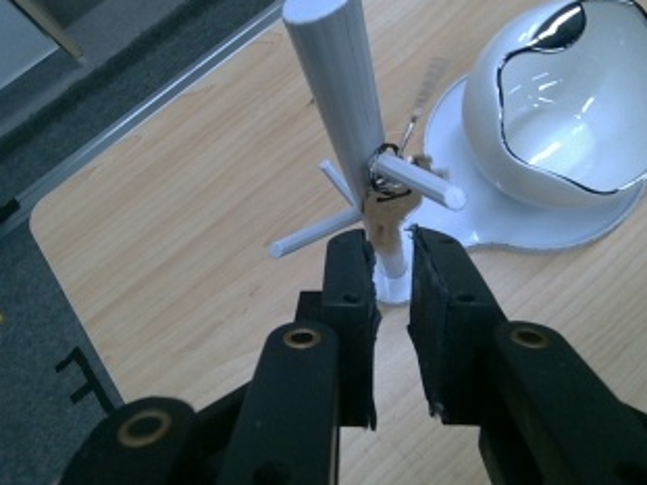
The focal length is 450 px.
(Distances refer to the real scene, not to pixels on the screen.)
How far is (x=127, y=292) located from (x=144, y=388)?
0.264ft

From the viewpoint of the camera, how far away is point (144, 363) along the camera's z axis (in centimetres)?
36.2

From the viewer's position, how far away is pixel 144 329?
0.371 m

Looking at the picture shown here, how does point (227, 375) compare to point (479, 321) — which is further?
point (227, 375)

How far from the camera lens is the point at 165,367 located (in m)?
0.358

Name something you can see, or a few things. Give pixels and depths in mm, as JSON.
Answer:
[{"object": "key", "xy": [392, 213], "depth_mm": 187}, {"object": "white peg stand", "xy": [340, 86], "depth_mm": 128}]

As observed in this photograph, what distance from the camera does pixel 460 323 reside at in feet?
0.240

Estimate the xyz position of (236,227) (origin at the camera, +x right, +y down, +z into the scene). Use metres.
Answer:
(-0.073, -0.012, 0.384)

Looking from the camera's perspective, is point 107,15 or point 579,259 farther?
point 107,15

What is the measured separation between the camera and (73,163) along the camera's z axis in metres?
1.216

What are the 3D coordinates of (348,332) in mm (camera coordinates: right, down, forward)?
(4, 15, 78)

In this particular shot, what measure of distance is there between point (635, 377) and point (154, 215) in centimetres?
39.2

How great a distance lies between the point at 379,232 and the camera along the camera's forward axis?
206 mm

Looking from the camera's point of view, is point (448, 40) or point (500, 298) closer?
point (500, 298)

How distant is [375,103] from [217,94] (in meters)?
0.327

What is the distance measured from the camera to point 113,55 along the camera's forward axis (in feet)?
4.310

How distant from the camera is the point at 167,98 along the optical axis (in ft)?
3.977

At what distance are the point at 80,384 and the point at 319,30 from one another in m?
1.145
